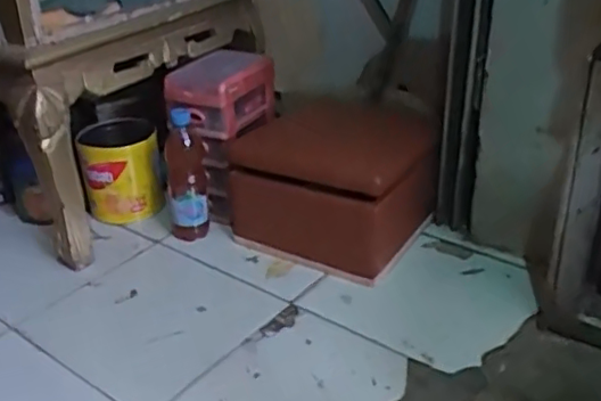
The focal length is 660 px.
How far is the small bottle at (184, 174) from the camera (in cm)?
114.9
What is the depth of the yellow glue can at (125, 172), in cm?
126.5
